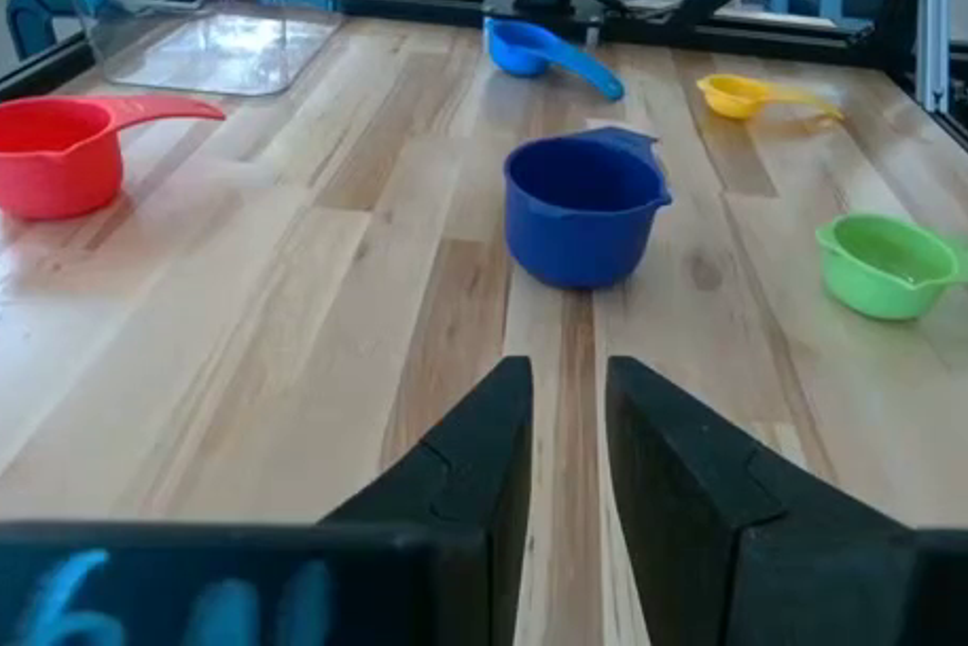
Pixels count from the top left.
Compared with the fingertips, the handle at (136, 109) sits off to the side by 23.6 centimeters to the left.
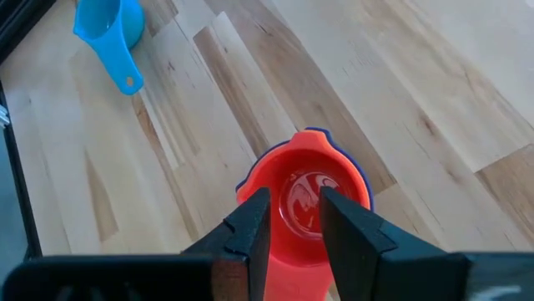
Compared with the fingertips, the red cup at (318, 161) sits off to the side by 1.9 centimeters to the right.
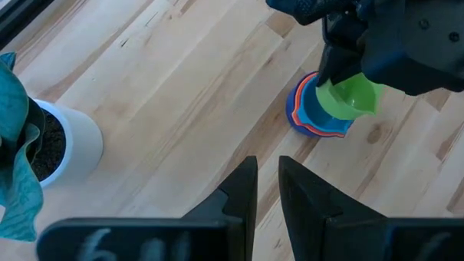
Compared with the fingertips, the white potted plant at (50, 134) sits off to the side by 21.6 centimeters to the left.
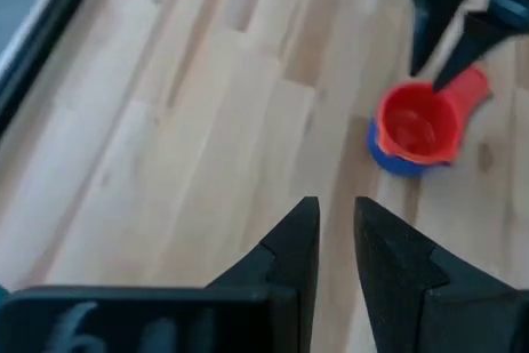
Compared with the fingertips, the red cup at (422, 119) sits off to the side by 10.6 centimeters to the right.
